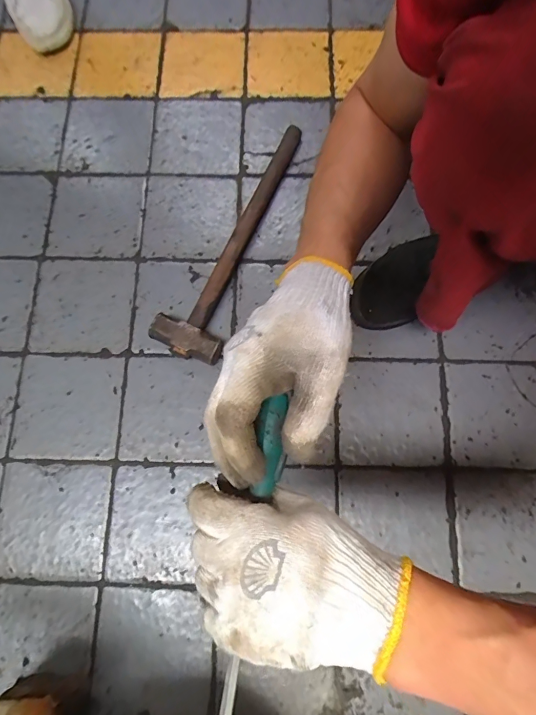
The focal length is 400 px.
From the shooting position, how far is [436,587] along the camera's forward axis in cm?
23.6

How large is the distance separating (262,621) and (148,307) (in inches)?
18.04

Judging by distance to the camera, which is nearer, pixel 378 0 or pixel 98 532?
pixel 98 532

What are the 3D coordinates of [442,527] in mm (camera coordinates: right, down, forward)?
(232, 225, 530)

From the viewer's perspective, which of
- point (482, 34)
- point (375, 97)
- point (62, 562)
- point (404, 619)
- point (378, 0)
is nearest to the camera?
point (482, 34)

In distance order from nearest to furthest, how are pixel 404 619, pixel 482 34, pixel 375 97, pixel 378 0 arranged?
pixel 482 34 < pixel 404 619 < pixel 375 97 < pixel 378 0

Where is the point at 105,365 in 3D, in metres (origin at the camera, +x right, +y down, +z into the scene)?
(-0.235, 0.012, 0.577)

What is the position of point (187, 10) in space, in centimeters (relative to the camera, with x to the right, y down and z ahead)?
(-12.6, -54.2, 62.5)

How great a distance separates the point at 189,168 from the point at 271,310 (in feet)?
1.440

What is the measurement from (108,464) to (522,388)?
0.587 m

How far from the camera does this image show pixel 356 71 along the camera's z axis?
2.137ft

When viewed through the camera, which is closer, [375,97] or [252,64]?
[375,97]

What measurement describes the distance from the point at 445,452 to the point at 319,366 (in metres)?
0.372

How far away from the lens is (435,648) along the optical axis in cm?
22.1

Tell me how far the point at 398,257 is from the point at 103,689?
2.212 feet

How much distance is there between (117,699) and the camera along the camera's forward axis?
48.5 centimetres

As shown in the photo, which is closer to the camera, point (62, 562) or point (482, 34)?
point (482, 34)

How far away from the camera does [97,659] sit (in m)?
0.494

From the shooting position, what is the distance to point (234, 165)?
0.625 meters

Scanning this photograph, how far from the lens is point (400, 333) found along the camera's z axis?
0.583m

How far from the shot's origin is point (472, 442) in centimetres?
55.2

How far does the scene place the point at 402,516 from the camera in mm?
535

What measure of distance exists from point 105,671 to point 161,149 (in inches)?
28.16
